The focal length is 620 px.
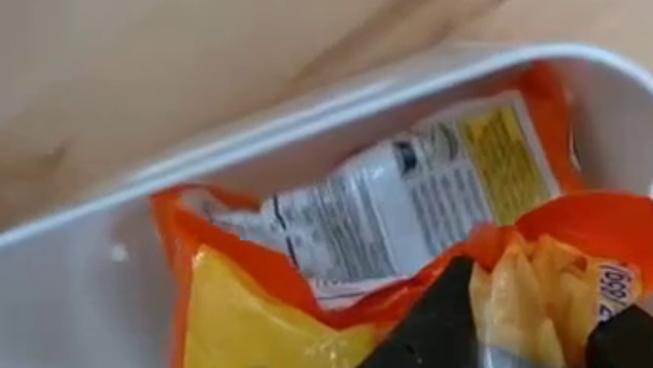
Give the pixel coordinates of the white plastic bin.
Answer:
(59, 273)

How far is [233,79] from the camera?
0.564ft

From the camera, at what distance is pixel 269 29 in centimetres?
16.6

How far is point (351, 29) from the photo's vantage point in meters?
0.163

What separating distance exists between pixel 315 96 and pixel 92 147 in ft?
0.210

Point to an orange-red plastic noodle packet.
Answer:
(610, 252)

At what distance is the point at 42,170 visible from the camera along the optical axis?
0.187m

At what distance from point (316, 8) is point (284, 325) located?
0.304 ft

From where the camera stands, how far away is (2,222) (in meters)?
0.194

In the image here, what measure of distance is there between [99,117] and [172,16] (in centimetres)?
3.5

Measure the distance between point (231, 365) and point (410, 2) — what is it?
0.102 metres

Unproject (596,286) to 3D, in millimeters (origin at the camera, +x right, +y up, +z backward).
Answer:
(36, -14, -78)

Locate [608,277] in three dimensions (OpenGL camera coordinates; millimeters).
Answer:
(39, -13, -80)

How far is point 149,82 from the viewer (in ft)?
0.574

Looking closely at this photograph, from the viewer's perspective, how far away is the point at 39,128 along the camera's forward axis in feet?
0.601

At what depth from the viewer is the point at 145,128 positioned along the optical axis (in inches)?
7.07
